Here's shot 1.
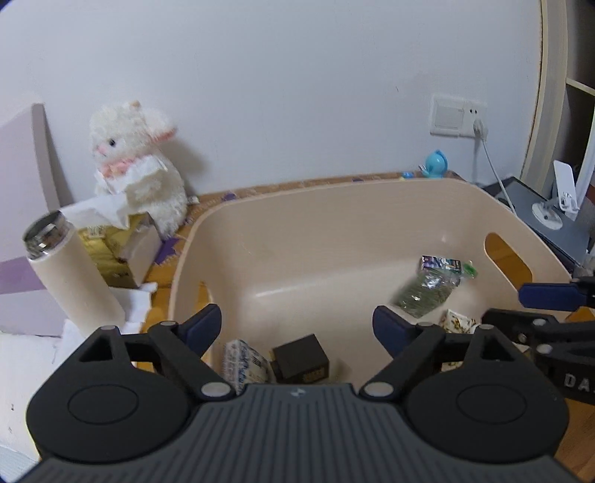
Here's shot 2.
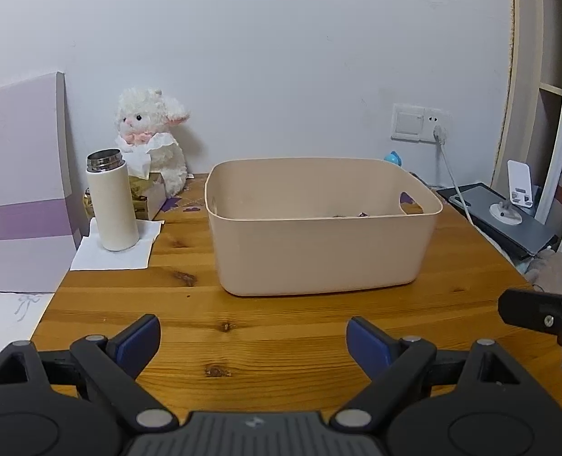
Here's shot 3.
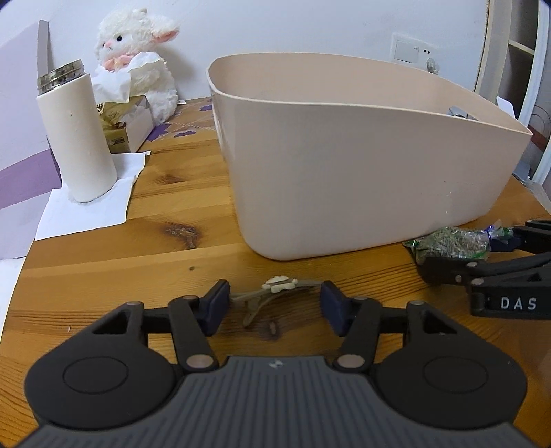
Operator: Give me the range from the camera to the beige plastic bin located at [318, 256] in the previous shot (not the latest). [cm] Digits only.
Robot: 38.3
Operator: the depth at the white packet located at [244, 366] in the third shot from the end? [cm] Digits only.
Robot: 19.3
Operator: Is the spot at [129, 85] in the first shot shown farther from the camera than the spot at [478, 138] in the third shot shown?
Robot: Yes.
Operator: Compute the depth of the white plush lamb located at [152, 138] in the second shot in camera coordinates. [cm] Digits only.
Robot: 61.9
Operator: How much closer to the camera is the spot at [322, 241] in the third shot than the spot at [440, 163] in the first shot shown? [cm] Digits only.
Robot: 30.9
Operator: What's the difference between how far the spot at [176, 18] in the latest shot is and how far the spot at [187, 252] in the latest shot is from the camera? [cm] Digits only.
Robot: 16.1
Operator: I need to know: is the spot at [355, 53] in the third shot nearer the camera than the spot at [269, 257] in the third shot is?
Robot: No.
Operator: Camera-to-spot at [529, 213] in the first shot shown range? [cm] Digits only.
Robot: 48.2
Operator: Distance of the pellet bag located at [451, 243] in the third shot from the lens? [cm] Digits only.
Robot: 16.8
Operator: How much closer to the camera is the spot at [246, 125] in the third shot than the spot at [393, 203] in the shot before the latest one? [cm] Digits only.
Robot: 43.7
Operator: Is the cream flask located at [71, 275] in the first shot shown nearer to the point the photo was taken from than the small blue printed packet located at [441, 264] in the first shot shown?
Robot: Yes.
